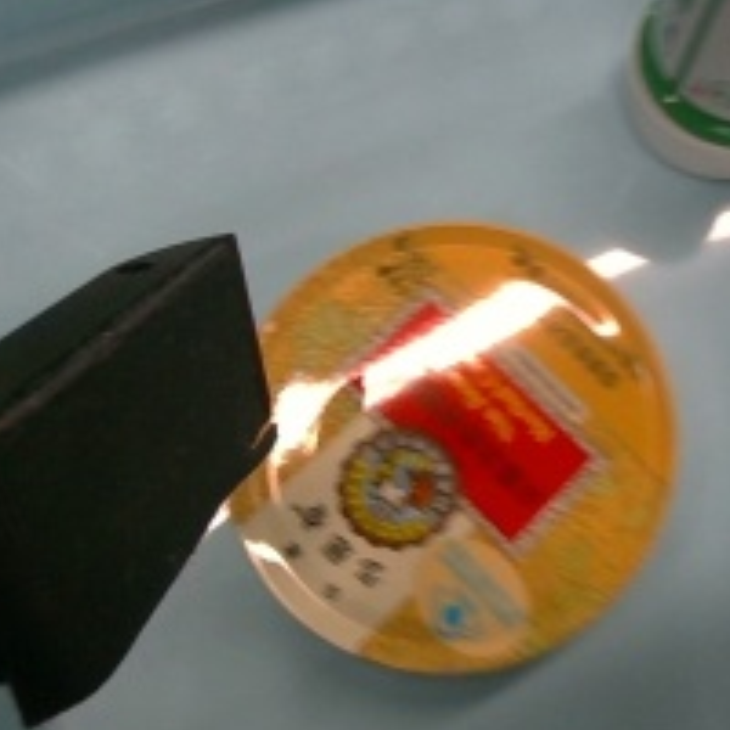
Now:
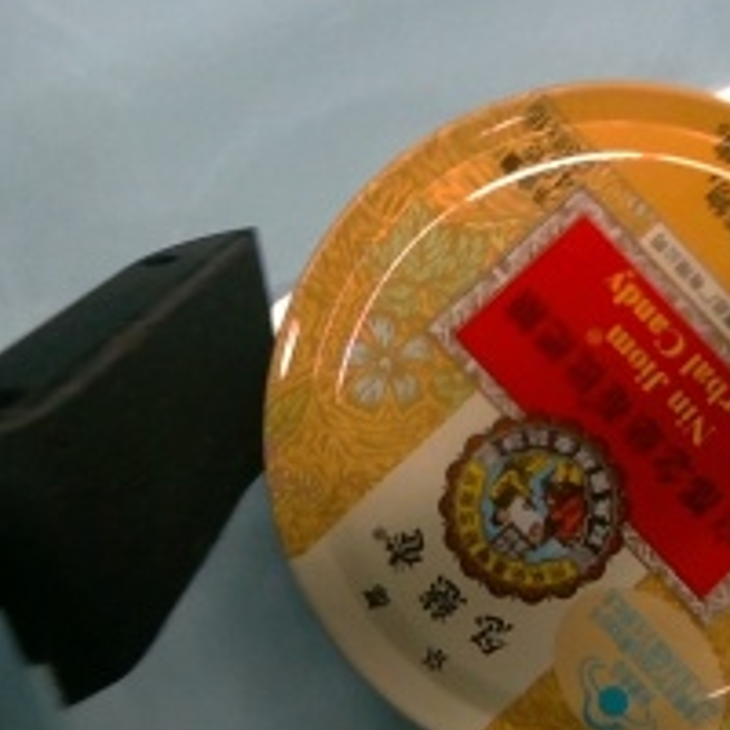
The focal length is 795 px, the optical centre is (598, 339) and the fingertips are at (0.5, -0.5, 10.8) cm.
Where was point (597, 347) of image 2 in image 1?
[438, 382]
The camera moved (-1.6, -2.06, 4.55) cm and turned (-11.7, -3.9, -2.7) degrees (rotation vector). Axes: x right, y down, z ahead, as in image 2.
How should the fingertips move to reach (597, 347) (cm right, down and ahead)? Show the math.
Match in image 1: (438, 382)
Lens distortion: small
Corrected for the turn = (438, 382) rotated by (11.7, 3.9, 2.7) degrees = (494, 213)
Shift in y = 213 − 347 = -134 px
Pixels from centre = 213 − 339 = -126 px
Depth = (focal length × move down − pixels from centre × move ahead) / shift = (795 × (-2.06) − (-126) × 4.55) / (-134) = (-1637.7 − (-573.3)) / (-134) = -1064.4 / (-134) = 7.9 cm
Right of the camera = (x − centre x) × depth / focal length = (597 − 598) × 7.9 / 795 = 0.0 cm
Down from the camera = (y − centre y) × depth / focal length = (347 − 339) × 7.9 / 795 = 0.1 cm
Offset = (right, down, depth) − fingertips = (0.0, 0.1, 7.9) − (0.5, -0.5, 10.8) = (-0.5, 0.6, -2.9) cm
Between the fingers? maybe
